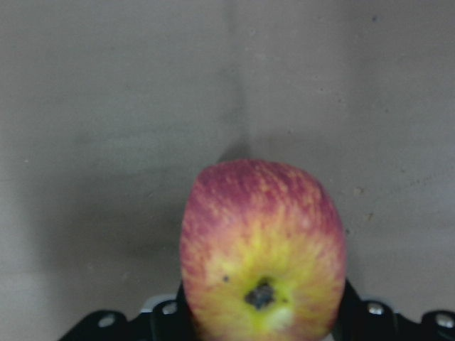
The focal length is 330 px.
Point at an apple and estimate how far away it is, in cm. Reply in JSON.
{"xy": [263, 246], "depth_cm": 10.0}
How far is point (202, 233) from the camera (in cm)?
10.6
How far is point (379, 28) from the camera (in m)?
0.140
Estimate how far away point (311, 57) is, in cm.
14.3
